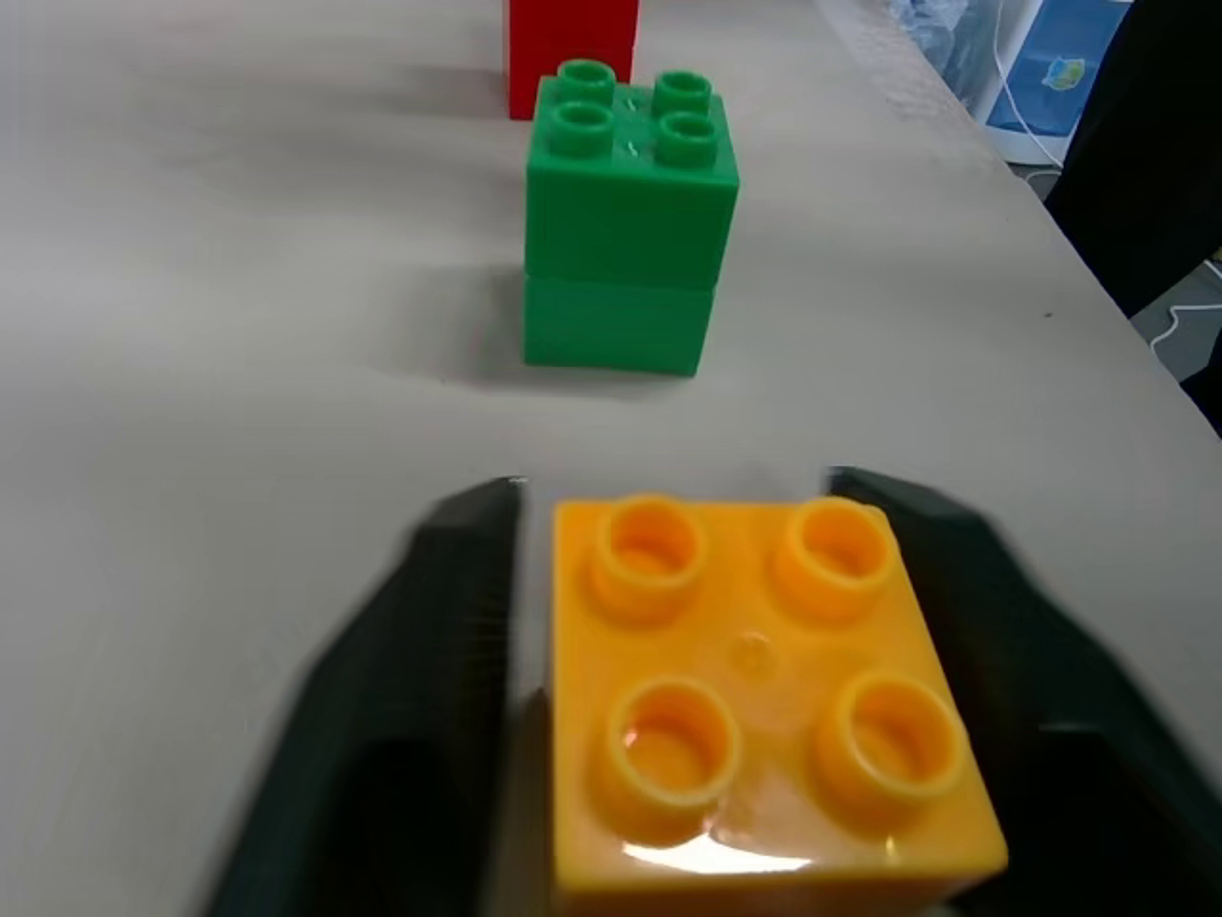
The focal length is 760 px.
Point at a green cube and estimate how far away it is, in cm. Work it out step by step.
Pixel: (631, 209)
Opposite edges: (527, 166), (738, 184)
Size in pixels = sqrt((738 - 527)^2 + (184 - 166)^2) = 212 px
Actual size: about 3.1 cm
Depth = focal length * actual size / size in pixels = 760 * 3.1 / 212 = 11.1 cm
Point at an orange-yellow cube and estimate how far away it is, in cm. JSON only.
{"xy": [766, 726], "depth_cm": 6.5}
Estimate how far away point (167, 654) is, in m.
0.091
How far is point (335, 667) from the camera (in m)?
0.069
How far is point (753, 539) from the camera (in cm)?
7.6
